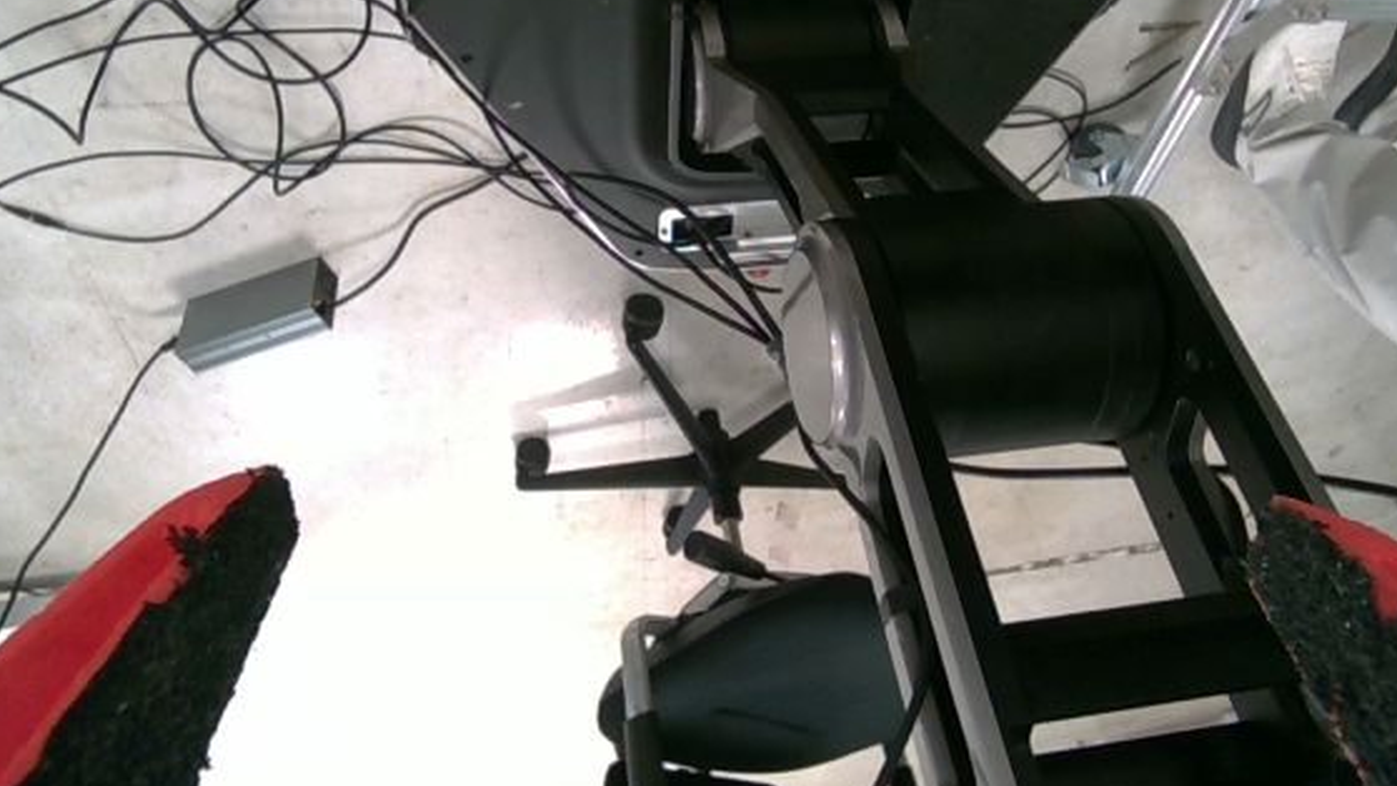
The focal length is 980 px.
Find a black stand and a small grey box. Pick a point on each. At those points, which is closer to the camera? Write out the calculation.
Black stand: pixel (722, 461), depth ≈ 159.1 cm
Small grey box: pixel (254, 316), depth ≈ 128.7 cm
Depths: 128.7 < 159.1
Answer: small grey box
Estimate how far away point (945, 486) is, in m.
0.378
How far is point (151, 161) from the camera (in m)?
1.169
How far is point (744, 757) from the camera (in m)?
1.315
